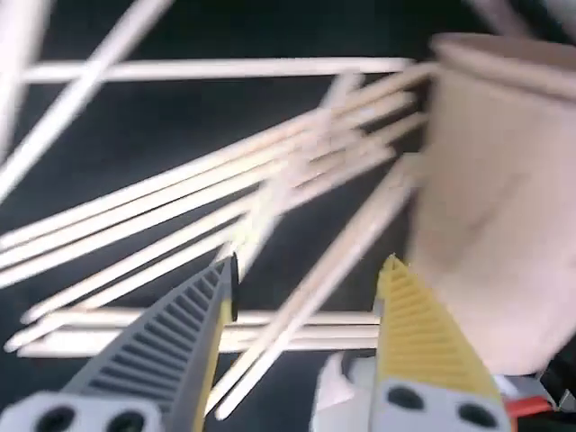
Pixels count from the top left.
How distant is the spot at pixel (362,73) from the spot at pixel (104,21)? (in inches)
The direct distance between the spot at pixel (104,21) and the spot at pixel (362,73) works out to 3.9 inches.
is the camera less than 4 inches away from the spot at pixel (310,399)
No.
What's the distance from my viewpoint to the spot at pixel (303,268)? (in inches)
From the look of it, the spot at pixel (303,268) is 7.1 inches from the camera.
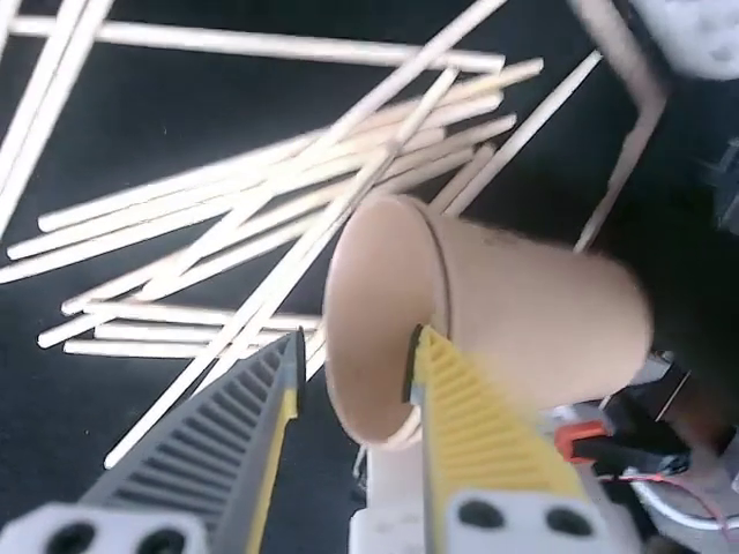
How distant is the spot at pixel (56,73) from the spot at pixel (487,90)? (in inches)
The direct distance between the spot at pixel (487,90) and the spot at pixel (56,73) works out to 6.2 inches.
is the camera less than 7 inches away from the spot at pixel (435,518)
Yes.
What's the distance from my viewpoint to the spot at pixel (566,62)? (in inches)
From the look of it, the spot at pixel (566,62) is 7.3 inches from the camera.
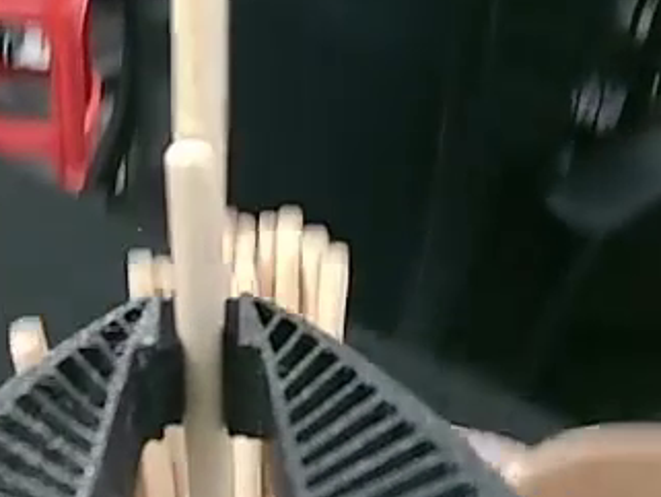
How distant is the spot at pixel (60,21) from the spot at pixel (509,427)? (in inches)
The direct distance between the spot at pixel (509,427) and the spot at pixel (60,21) works out to 40.2 inches.
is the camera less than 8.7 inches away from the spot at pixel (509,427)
No.
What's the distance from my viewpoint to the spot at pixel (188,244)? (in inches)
From the look of it, the spot at pixel (188,244) is 4.9 inches from the camera.
